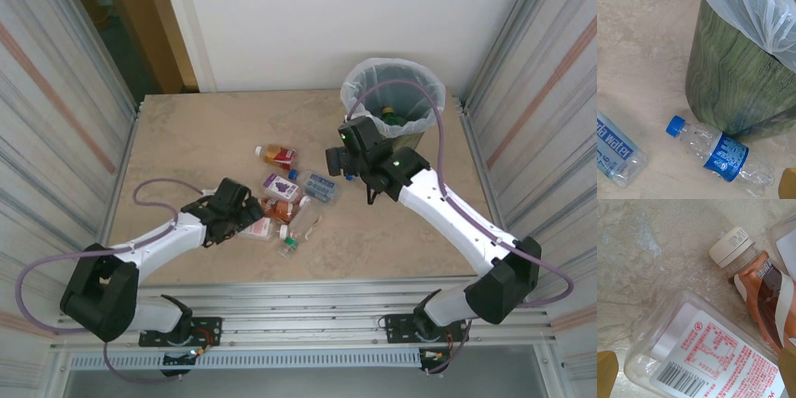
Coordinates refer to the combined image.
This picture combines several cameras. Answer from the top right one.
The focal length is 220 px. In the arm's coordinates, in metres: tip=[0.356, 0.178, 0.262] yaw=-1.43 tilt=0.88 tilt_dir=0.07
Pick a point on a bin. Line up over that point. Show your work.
Bin: at (730, 83)
Spot straight below the gripper: (655, 190)
Error right in the image ≈ 0.064 m
Error up in the image ≈ 0.089 m
Image right, in the arm's axes = (cos(yaw), sin(yaw)) = (cos(-1.43), sin(-1.43)) = (0.140, -0.990)
Image up, in the arm's axes = (-sin(yaw), cos(yaw)) = (0.990, 0.140)
Move = error right × image right + error up × image up = 0.064 × (0.140, -0.990) + 0.089 × (0.990, 0.140) = (0.097, -0.051) m
Goal = tip + move = (0.356, 0.178) + (0.097, -0.051) = (0.453, 0.127) m
Length of the move = √(0.097² + (-0.051)²) = 0.110 m
Lined up before moving (within 0.02 m)? 0.110 ≥ 0.02, so no
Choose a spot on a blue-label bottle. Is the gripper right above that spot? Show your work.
Blue-label bottle: at (722, 157)
Spot straight below the gripper: (655, 190)
Error right in the image ≈ 0.086 m
Error up in the image ≈ 0.040 m
Image right, in the arm's axes = (cos(yaw), sin(yaw)) = (cos(-1.43), sin(-1.43)) = (0.140, -0.990)
Image up, in the arm's axes = (-sin(yaw), cos(yaw)) = (0.990, 0.140)
Move = error right × image right + error up × image up = 0.086 × (0.140, -0.990) + 0.040 × (0.990, 0.140) = (0.052, -0.080) m
Goal = tip + move = (0.356, 0.178) + (0.052, -0.080) = (0.408, 0.098) m
Length of the move = √(0.052² + (-0.080)²) = 0.095 m
Lined up (within 0.02 m)? 0.095 ≥ 0.02, so no
